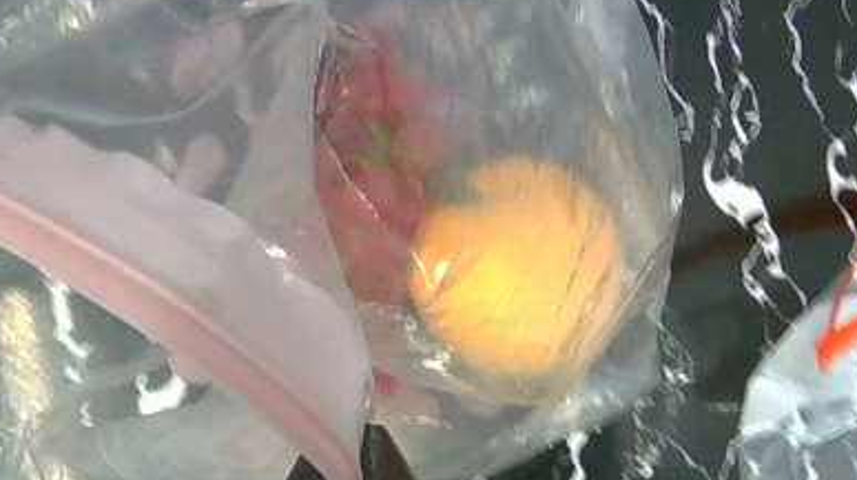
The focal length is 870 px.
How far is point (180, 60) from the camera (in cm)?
32.2
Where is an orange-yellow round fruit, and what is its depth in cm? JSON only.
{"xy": [519, 268], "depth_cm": 33.2}
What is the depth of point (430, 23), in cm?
33.7
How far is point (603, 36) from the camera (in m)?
0.344
